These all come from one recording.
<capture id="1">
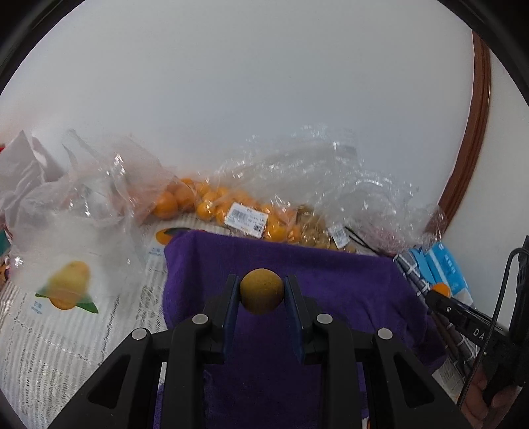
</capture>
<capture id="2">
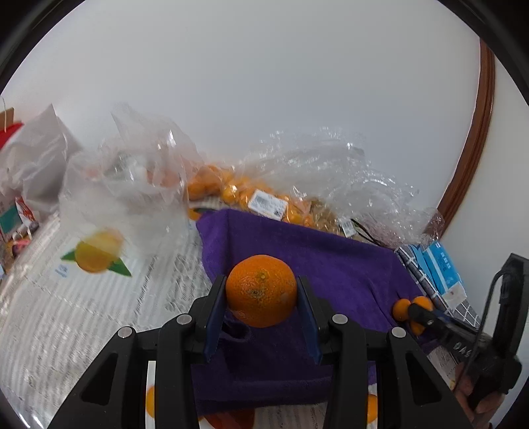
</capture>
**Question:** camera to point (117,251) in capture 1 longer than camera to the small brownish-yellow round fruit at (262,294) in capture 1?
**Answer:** Yep

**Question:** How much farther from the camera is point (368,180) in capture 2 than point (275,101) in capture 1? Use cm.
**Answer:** 10.0

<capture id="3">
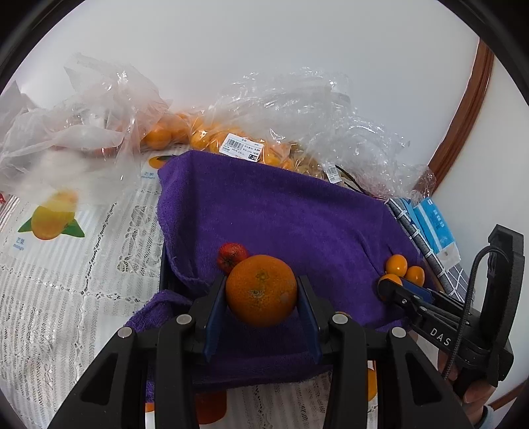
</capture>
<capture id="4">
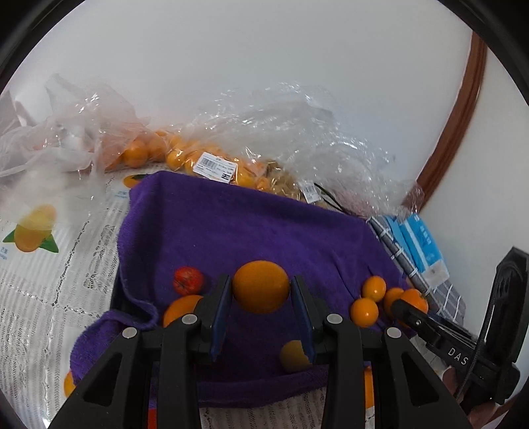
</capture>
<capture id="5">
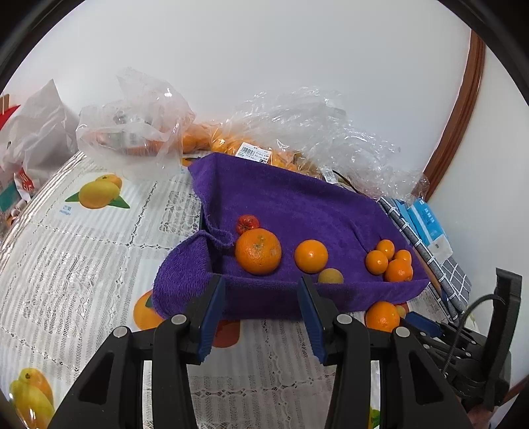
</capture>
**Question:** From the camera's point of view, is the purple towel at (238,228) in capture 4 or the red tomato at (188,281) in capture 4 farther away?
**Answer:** purple towel

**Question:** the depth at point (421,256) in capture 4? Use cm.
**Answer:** 30.8

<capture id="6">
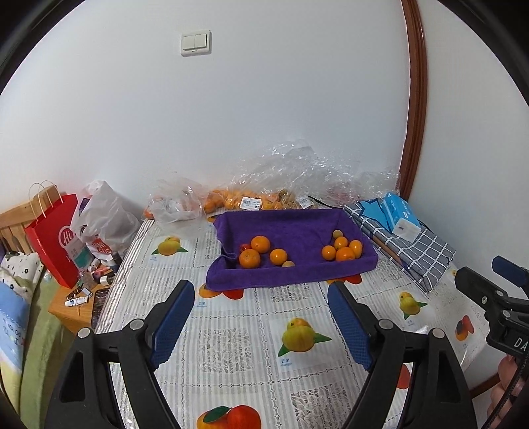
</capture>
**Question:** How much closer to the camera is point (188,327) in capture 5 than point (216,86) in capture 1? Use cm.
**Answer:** 20.1

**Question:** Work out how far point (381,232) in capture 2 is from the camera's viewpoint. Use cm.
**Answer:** 38.9

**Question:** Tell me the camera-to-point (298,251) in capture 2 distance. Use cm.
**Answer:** 28.2

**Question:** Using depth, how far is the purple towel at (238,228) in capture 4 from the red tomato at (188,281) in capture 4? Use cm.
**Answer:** 10.5

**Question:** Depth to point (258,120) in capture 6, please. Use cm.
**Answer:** 54.9

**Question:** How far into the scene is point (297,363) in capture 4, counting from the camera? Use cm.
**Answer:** 11.6

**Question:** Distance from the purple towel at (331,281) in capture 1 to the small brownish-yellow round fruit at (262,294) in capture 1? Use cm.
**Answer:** 18.9

